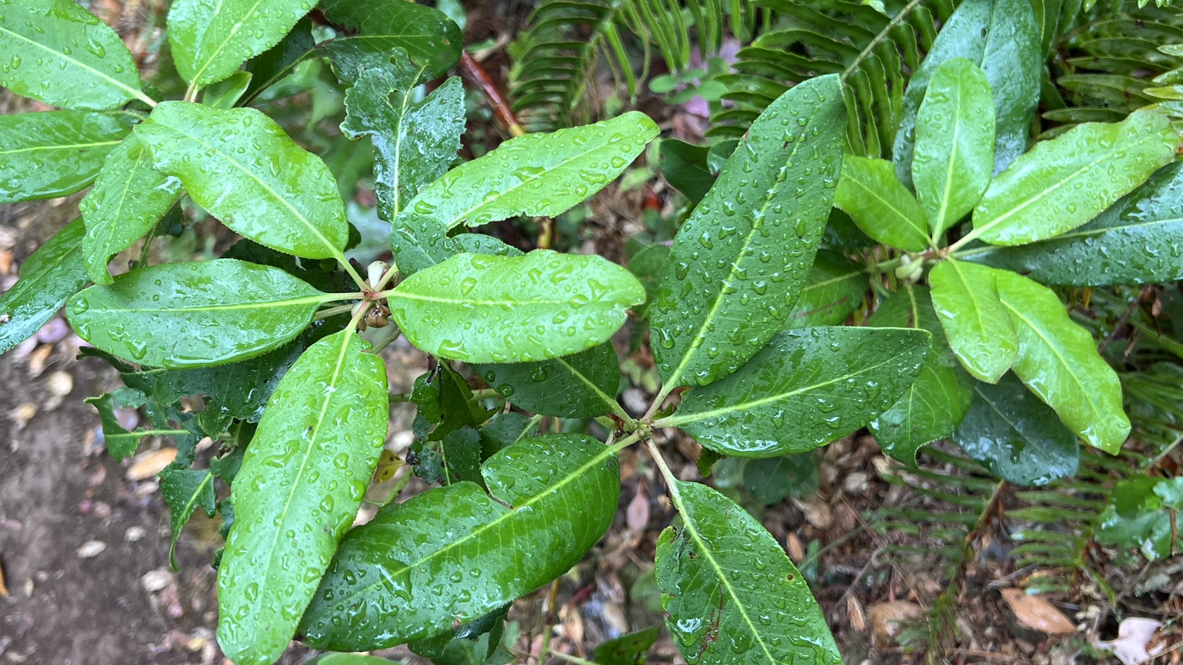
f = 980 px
- viewer distance to the green leaf at (298, 494): 14 inches
- pixel (774, 271) depth (from camera): 15 inches
- nearer of pixel (408, 127) and pixel (138, 324): pixel (138, 324)
- range to pixel (467, 335): 14 inches
- measured distance the green leaf at (298, 494) to pixel (774, 271): 8 inches
